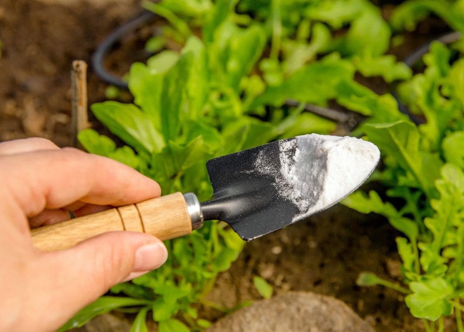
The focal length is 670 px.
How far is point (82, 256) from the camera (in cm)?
31.6
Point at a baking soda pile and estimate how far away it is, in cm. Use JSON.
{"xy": [320, 170], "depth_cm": 35.9}
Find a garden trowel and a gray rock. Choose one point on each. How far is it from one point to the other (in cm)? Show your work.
Garden trowel: at (240, 192), depth ≈ 37.5 cm
Gray rock: at (294, 315), depth ≈ 42.7 cm
Offset across the image ≈ 8.7 cm
Depth offset = 42.7 − 37.5 = 5.2 cm
Distance = √(offset across the image² + depth offset²) = √(8.7² + 5.2²) = 10.1 cm
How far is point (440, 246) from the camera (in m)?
0.417
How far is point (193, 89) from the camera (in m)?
0.484
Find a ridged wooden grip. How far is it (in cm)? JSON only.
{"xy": [120, 219], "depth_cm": 34.5}
